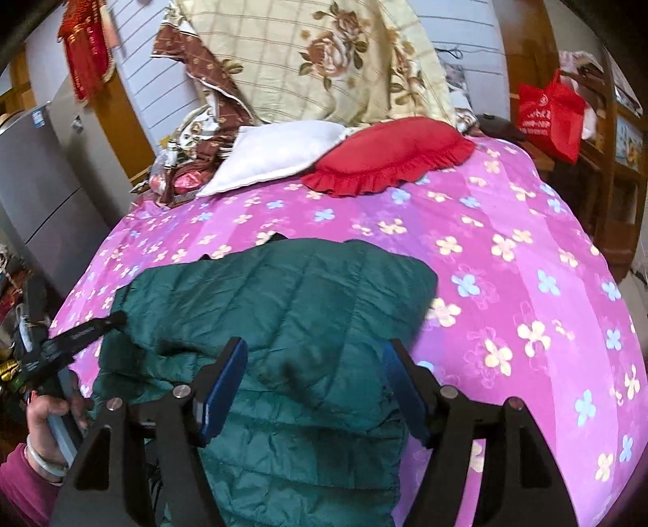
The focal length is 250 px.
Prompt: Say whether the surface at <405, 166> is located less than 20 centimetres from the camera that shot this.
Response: Nope.

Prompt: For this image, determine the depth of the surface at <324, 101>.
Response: 0.698 metres.

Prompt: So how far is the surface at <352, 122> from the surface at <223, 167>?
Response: 0.497 metres.

